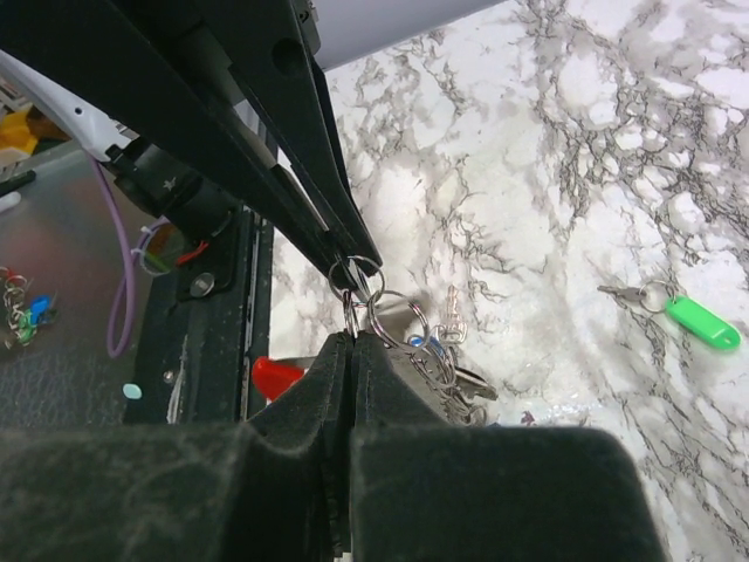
Q: Splitting the photo into two halves along a vertical line through the gripper, is the green-tagged key located at column 714, row 330 missing from the left or right part?
A: Left
Q: To drop the green-tagged key located at column 714, row 330 out of the shot soonest, which way should the camera pan, left or right?
A: Left
